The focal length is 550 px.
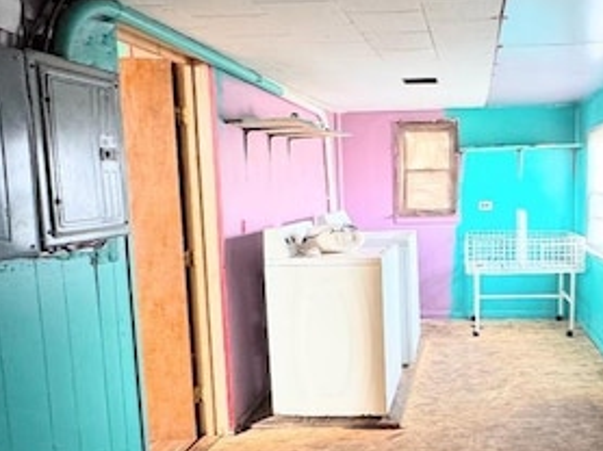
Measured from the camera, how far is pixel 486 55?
2995mm

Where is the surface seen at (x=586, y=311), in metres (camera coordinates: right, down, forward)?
(2.63, 0.80, 4.54)

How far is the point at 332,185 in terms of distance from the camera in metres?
5.28

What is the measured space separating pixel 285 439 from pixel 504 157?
3.42 metres

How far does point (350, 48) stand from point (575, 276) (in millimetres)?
3381

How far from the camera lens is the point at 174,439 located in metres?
3.38

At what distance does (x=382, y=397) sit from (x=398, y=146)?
9.68 ft

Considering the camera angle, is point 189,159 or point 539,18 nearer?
point 539,18

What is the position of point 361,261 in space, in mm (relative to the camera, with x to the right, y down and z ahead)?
(379, 211, 3223)

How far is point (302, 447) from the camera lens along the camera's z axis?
10.2ft

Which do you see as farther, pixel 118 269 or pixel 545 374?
pixel 545 374

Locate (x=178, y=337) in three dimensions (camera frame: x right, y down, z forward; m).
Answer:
(-0.62, 0.63, 3.35)

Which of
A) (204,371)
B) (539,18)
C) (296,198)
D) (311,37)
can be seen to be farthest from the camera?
(296,198)

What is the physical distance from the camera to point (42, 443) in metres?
2.04

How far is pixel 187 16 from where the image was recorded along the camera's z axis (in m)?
2.53

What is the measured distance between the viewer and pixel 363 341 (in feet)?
10.8

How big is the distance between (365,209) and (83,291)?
373 cm

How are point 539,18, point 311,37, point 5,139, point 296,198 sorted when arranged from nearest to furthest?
point 5,139
point 539,18
point 311,37
point 296,198

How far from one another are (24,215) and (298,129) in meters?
2.15

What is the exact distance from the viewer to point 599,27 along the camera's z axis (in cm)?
241

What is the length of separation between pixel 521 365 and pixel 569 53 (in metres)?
2.35

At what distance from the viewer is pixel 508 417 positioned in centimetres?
309

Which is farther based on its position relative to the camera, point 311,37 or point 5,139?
point 311,37
